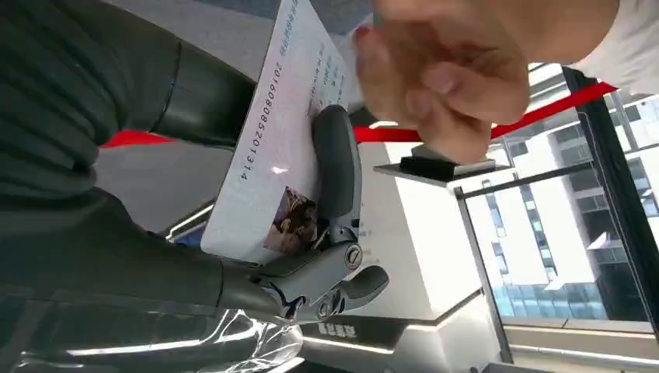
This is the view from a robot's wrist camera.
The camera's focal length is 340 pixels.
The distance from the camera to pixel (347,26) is 188 centimetres.
